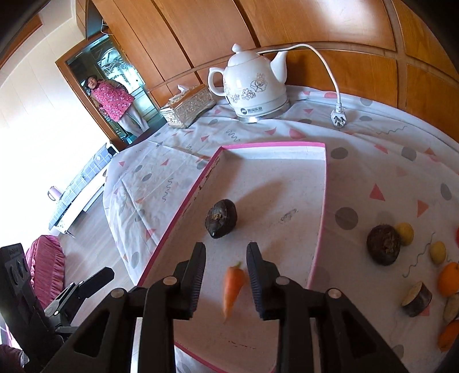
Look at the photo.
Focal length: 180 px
Q: How wide must the gripper open to fit around the dark fruit located at (222,217) (metres)?
A: 0.045
Q: How far from the camera would you say the patterned cloth located at (115,101) is (metres)?
A: 1.753
Q: Depth of the dark fruit located at (222,217) from the viewer (metres)?
A: 0.207
